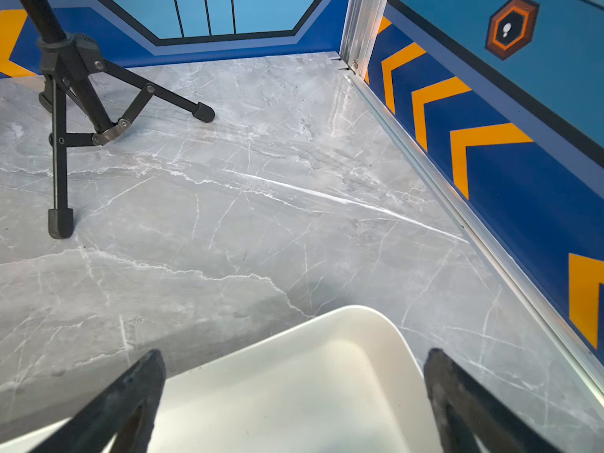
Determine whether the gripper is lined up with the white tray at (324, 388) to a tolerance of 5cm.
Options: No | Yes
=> No
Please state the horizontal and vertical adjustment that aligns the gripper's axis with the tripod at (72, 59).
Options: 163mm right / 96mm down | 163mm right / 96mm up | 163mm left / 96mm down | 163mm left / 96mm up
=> 163mm left / 96mm up
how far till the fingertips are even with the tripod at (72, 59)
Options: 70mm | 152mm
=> 152mm
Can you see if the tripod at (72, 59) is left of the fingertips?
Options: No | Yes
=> Yes
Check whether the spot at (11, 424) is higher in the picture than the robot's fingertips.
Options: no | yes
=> no
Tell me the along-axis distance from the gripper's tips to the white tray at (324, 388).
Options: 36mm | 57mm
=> 36mm
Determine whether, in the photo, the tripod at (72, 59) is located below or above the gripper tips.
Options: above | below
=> above
